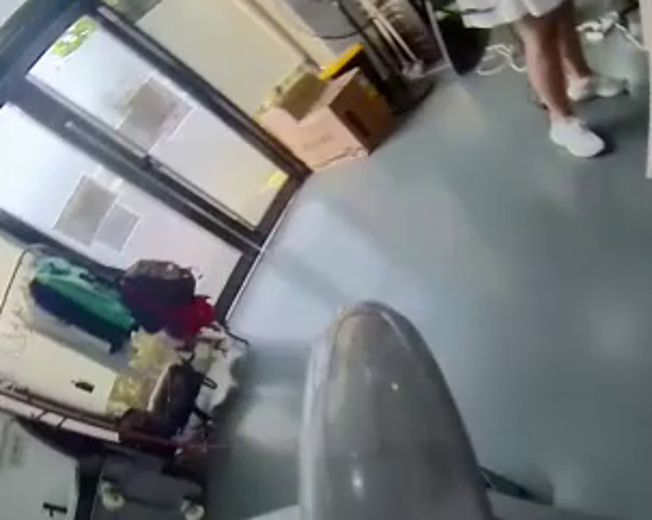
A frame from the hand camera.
Has the surface at (123, 228) got more than 3 m of space between it and the camera?
A) No
B) Yes
A

What's the depth of the surface at (319, 183) in this frame?
A) 0.62 m
B) 2.80 m
C) 5.98 m
D) 1.31 m
B

What's the depth to the surface at (618, 273)?
A) 0.41 m
B) 0.73 m
B

What depth does the camera see the surface at (145, 424) at?
A) 0.97 m
B) 1.92 m
C) 7.51 m
D) 3.80 m
B

